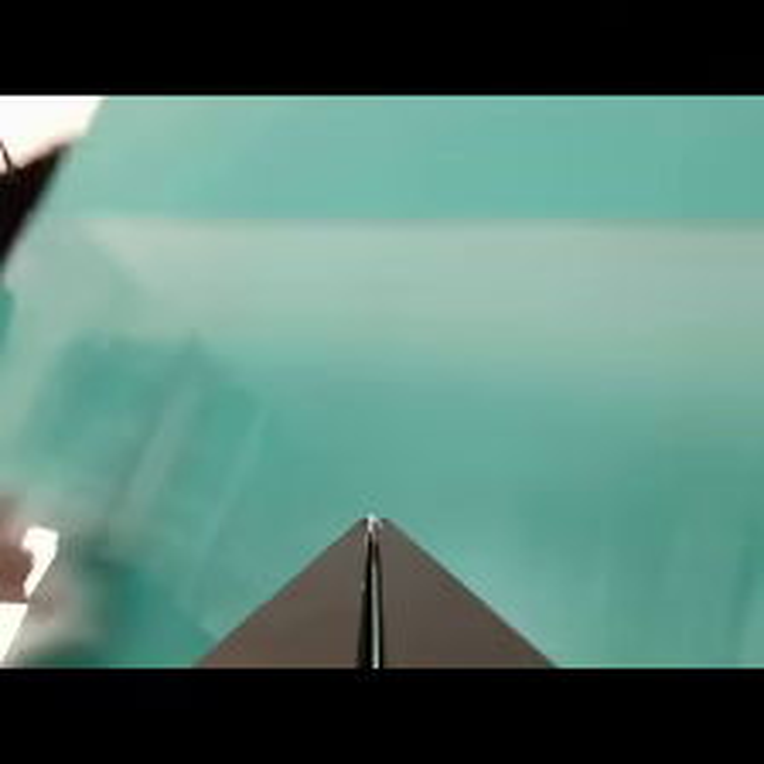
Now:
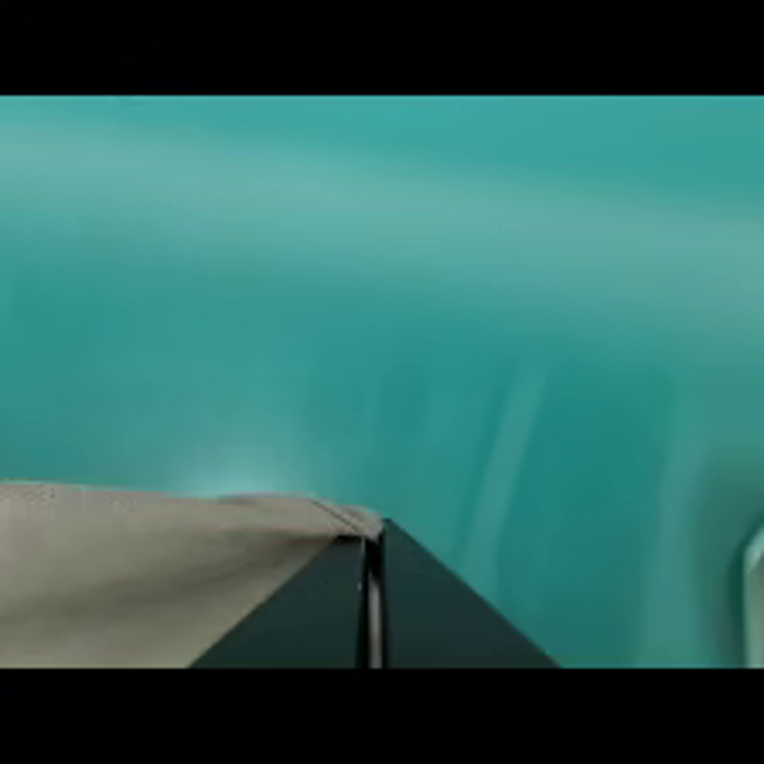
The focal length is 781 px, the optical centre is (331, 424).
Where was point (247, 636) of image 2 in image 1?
on the gripper
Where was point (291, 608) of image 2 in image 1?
on the gripper
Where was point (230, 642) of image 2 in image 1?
on the gripper
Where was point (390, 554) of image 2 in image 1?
on the gripper
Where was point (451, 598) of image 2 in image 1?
on the gripper
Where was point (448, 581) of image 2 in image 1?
on the gripper
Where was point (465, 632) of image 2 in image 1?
on the gripper
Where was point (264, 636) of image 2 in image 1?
on the gripper
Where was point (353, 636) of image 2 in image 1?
on the gripper
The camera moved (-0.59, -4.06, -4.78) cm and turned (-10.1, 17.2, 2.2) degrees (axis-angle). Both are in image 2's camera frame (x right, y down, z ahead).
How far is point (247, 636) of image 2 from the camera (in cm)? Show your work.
Same point in image 1: it moves with the camera, so can't triangulate
Depth ≈ 11.1 cm
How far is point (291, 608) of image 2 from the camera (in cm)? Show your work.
Same point in image 1: it moves with the camera, so can't triangulate
Depth ≈ 12.1 cm
